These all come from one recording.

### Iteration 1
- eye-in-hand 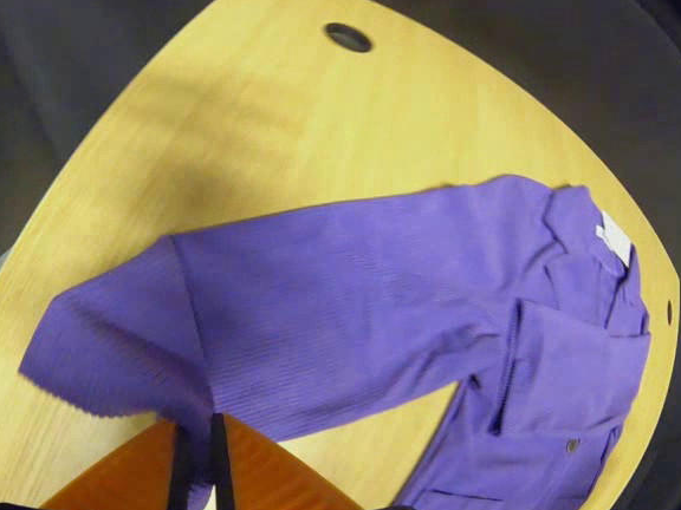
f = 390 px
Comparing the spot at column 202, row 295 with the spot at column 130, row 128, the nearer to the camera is the spot at column 202, row 295.
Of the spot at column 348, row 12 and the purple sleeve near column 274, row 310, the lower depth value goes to the purple sleeve near column 274, row 310.

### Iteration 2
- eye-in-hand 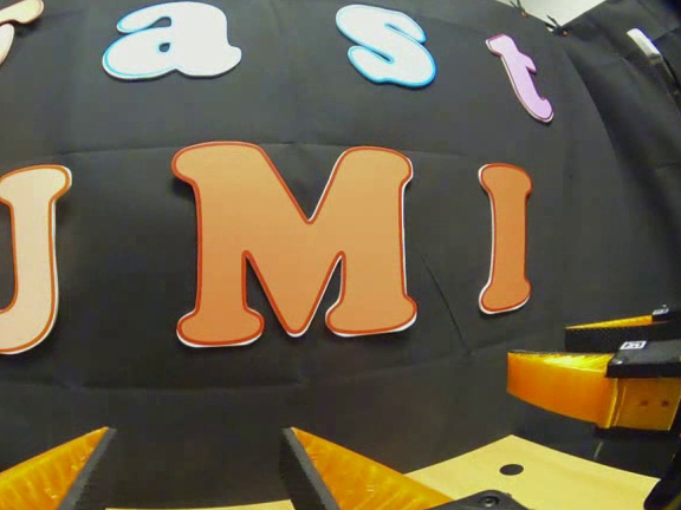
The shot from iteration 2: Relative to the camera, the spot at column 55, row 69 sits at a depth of 40.6 cm.
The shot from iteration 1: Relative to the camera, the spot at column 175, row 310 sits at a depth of 18.4 cm.
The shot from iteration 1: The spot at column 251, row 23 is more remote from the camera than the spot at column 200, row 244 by 11.0 cm.
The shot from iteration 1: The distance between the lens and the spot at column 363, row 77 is 35.0 cm.
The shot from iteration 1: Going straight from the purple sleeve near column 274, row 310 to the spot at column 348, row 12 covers 42.9 cm.
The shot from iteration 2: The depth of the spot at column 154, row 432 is 42.8 cm.
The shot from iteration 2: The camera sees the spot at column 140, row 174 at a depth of 43.2 cm.
